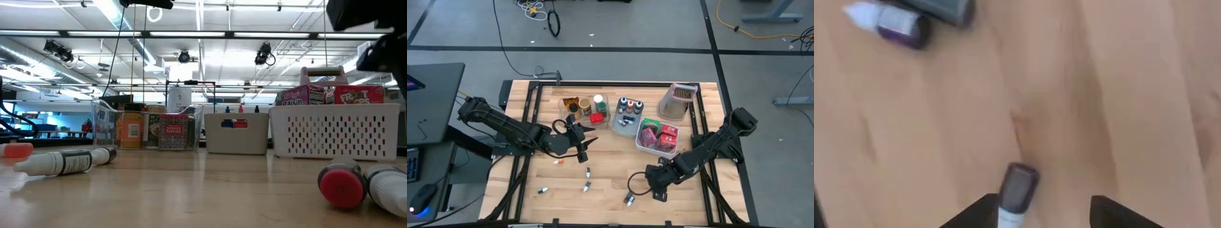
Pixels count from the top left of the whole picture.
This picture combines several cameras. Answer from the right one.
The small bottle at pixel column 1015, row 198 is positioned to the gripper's left.
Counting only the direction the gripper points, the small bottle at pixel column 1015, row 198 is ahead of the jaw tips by 0.053 m.
